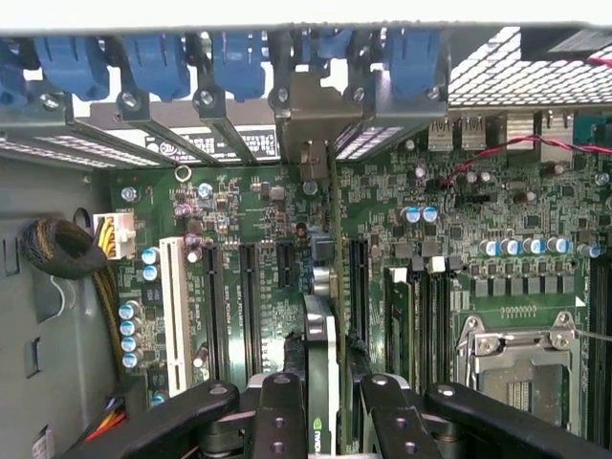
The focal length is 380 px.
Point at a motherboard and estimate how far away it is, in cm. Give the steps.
Location: (451, 270)
Edges: (136, 248), (590, 280)
Size in pixels = √((590 − 136)² + (280 − 248)²) = 455 px
Actual size ≈ 26.3 cm
Depth = focal length × actual size ÷ size in pixels = 380 × 26.3 ÷ 455 = 22.0 cm
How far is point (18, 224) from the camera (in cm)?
14.6
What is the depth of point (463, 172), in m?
0.210
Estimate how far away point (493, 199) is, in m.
0.215
